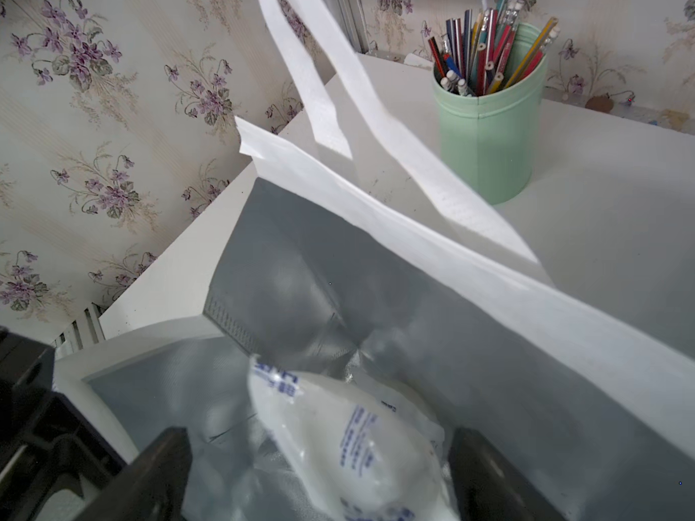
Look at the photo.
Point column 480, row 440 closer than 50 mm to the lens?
no

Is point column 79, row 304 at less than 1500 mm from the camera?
yes

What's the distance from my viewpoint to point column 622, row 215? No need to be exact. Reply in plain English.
That's 396 mm.

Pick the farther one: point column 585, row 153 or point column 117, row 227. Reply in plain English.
Point column 117, row 227, it's more distant.

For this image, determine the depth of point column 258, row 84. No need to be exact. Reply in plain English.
Around 640 mm.

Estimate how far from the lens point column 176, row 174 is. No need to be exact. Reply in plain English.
The depth is 611 mm.

